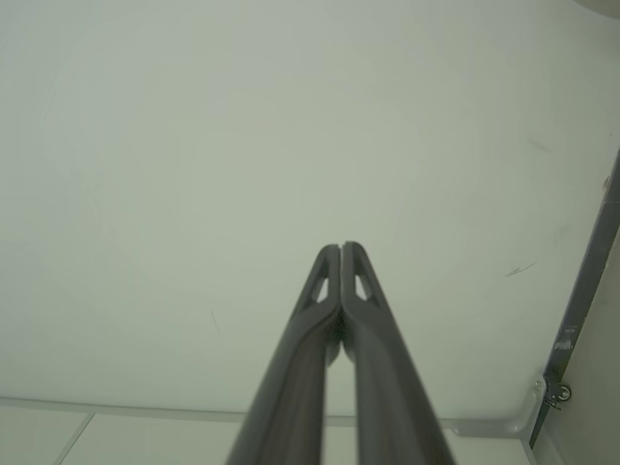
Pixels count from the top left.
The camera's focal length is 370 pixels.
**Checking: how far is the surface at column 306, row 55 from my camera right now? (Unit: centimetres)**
~64.0 centimetres

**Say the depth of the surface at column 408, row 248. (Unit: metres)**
~0.777 metres

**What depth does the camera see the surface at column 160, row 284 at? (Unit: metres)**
~0.854 metres

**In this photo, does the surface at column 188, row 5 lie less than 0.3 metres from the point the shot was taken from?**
no

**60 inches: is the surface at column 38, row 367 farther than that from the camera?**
no

